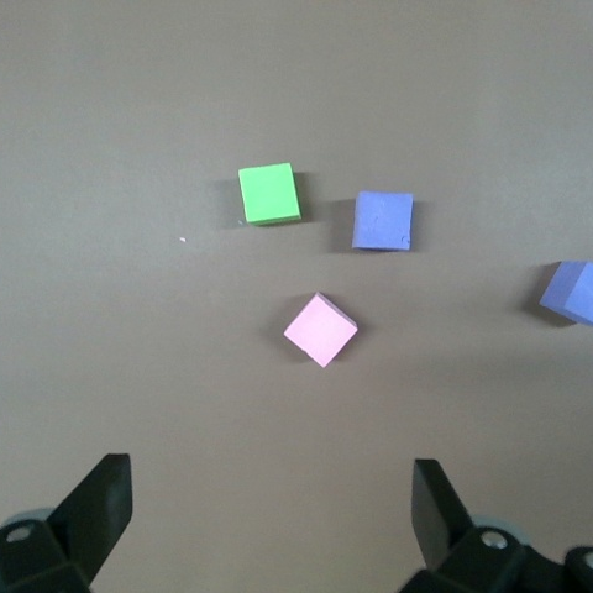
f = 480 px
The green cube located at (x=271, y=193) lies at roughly 53.7cm from the camera.
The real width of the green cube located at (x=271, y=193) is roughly 6.1cm.
